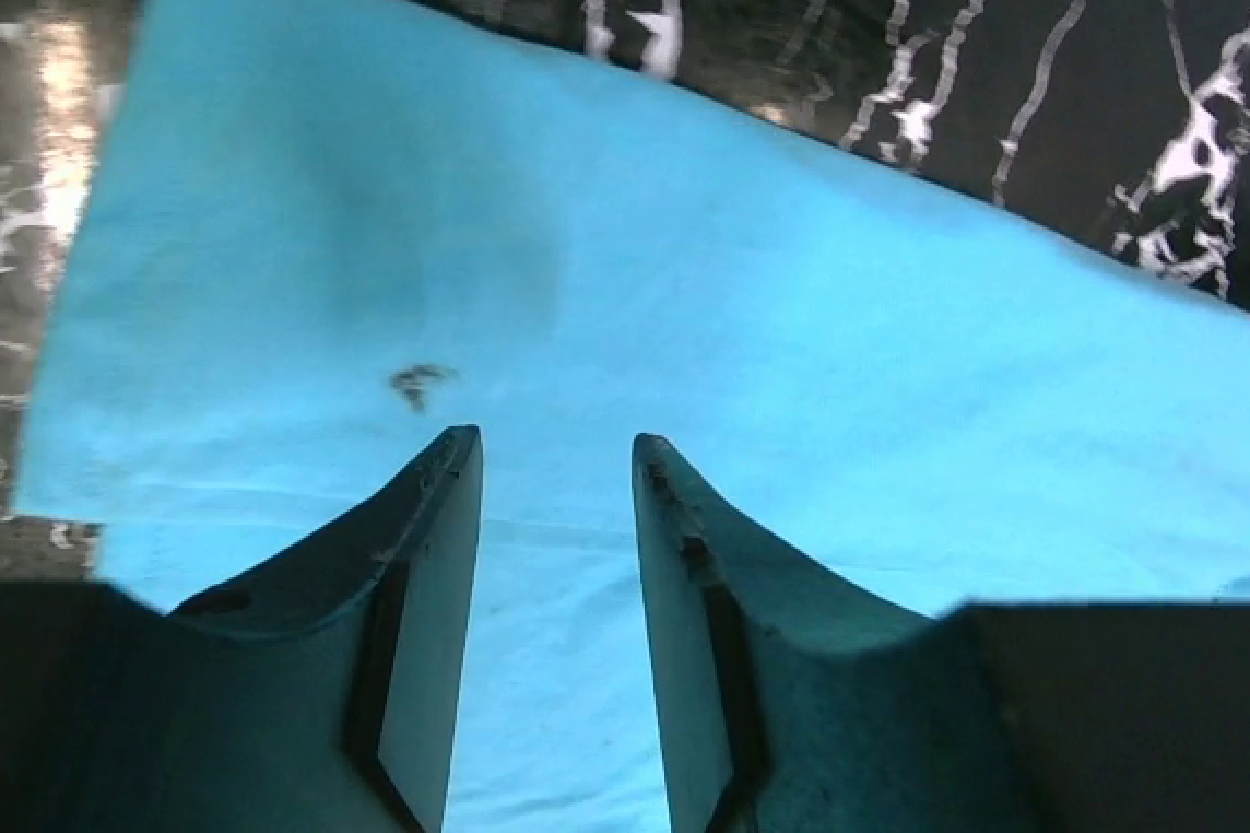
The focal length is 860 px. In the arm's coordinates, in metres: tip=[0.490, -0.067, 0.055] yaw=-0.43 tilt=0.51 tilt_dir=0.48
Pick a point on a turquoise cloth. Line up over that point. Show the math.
Turquoise cloth: at (357, 189)
Spot straight below the gripper: (502, 356)
Offset right in the image ≈ -0.026 m
Offset up in the image ≈ 0.039 m
Image right, in the arm's axes = (cos(yaw), sin(yaw)) = (cos(-0.43), sin(-0.43)) = (0.909, -0.417)
Image up, in the arm's axes = (-sin(yaw), cos(yaw)) = (0.417, 0.909)
Move = offset right * image right + offset up * image up = -0.026 * (0.909, -0.417) + 0.039 * (0.417, 0.909) = (-0.007, 0.046) m
New position = tip + move = (0.490, -0.067) + (-0.007, 0.046) = (0.483, -0.021) m
Distance to move = sqrt((-0.007)^2 + 0.046^2) = 0.047 m
Lined up before the move (within 0.02 m)? 0.047 >= 0.02, so no
